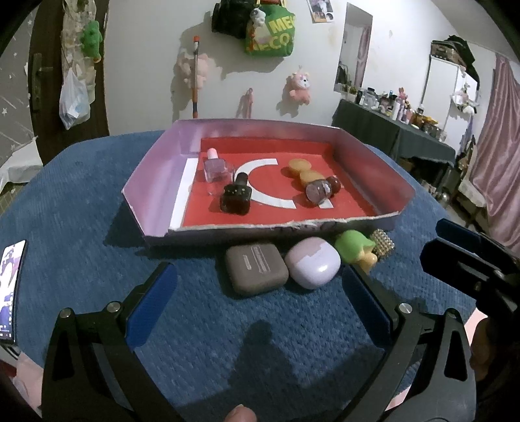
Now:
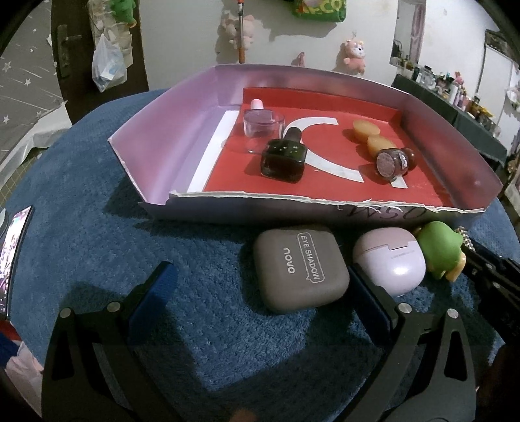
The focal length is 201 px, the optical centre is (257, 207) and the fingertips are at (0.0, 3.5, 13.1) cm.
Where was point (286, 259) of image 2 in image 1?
[245, 261]
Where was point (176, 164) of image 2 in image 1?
[158, 206]
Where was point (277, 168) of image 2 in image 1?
[231, 206]
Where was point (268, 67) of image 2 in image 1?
[220, 120]
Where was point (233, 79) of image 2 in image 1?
[192, 130]
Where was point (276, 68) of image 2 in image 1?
[226, 120]
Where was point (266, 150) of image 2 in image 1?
[223, 194]
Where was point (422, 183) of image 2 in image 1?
[347, 201]
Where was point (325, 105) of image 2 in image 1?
[267, 148]
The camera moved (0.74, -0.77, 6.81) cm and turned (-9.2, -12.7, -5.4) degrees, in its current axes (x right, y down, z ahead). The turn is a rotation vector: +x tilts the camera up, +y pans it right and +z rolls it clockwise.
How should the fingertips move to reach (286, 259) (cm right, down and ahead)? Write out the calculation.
In image 1: (245, 261)
Lens distortion: small
With the camera's turn undone = (245, 261) rotated by (9.2, 12.7, 5.4) degrees = (286, 229)
Shift in y = 229 − 259 = -30 px
Pixels from centre = 229 − 207 = 22 px
Depth = (focal length × move down − pixels from centre × move ahead) ÷ shift = (201 × (-0.77) − 22 × 6.81) ÷ (-30) = (-154.77 − 149.82) ÷ (-30) = -304.59 ÷ (-30) = 10.2 cm
Right of the camera = (x − centre x) × depth ÷ focal length = (286 − 257) × 10.2 ÷ 201 = 1.5 cm
Down from the camera = (y − centre y) × depth ÷ focal length = (259 − 207) × 10.2 ÷ 201 = 2.6 cm
From the fingertips = (right, down, depth) − fingertips = (1.5, 2.6, 10.2) − (0.0, 3.5, 13.1) = (1.5, -0.9, -2.9) cm
Between the fingers? maybe
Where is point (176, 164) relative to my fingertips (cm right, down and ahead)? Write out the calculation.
In image 1: (158, 206)
Lens distortion: too large to triangulate
Depth ≈ 16.8 cm
Right of the camera ≈ -7.3 cm
Down from the camera ≈ -3.8 cm
From the fingertips = (right, down, depth) − fingertips = (-7.3, -3.8, 16.8) − (0.0, 3.5, 13.1) = (-7.3, -7.3, 3.7) cm
Between the fingers? no
